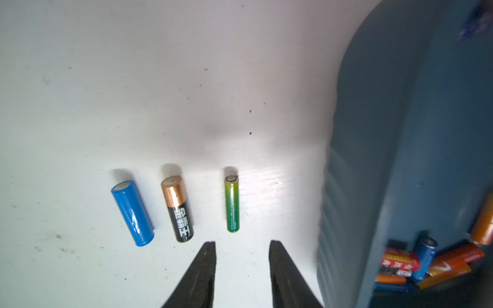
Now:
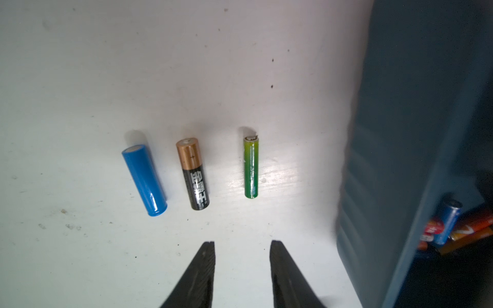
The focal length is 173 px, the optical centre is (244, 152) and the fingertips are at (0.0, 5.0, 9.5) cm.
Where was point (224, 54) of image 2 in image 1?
[205, 106]
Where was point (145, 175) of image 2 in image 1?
[132, 210]
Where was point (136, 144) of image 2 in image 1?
[125, 180]
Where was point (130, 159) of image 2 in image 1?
[119, 197]
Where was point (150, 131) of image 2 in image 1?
[137, 169]
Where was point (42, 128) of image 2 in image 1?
[39, 164]
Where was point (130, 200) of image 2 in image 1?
[120, 228]
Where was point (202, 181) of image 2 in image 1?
[185, 216]
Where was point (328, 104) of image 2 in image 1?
[304, 149]
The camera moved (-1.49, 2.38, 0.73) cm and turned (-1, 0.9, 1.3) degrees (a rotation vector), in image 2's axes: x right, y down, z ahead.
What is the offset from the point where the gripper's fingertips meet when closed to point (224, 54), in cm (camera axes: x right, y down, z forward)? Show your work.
Same point in image 1: (205, 106)
Lens distortion: small
With the camera's turn undone = (205, 106) rotated by (1, -0.9, -1.3) degrees = (201, 104)
Disparity in y = 104 - 54 = 50 px
Pixels from centre = 104 - 152 = -48 px
Depth = (focal length * move down - pixels from centre * move ahead) / disparity = (173 * 2.38 - (-48) * 0.73) / 50 = (411.74 - (-35.04)) / 50 = 446.78 / 50 = 8.9 cm
Right of the camera ~ -1.0 cm
Down from the camera ~ -4.7 cm
From the fingertips = (right, down, depth) - fingertips = (-1.0, -4.7, 8.9) - (0.0, 5.0, 9.5) = (-1.0, -9.7, -0.6) cm
Between the fingers? no
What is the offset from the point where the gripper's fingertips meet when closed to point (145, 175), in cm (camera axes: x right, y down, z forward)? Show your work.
Same point in image 1: (132, 210)
Lens distortion: small
With the camera's turn undone = (132, 210) rotated by (1, -0.9, -1.3) degrees = (130, 210)
Disparity in y = 210 - 175 = 35 px
Pixels from centre = 210 - 152 = 58 px
Depth = (focal length * move down - pixels from centre * move ahead) / disparity = (173 * 2.38 - 58 * 0.73) / 35 = (411.74 - 42.34) / 35 = 369.4 / 35 = 10.6 cm
Right of the camera = (x - centre x) * depth / focal length = (145 - 244) * 10.6 / 173 = -6.1 cm
Down from the camera = (y - centre y) * depth / focal length = (175 - 152) * 10.6 / 173 = 1.4 cm
From the fingertips = (right, down, depth) - fingertips = (-6.1, 1.4, 10.6) - (0.0, 5.0, 9.5) = (-6.1, -3.6, 1.1) cm
Between the fingers? no
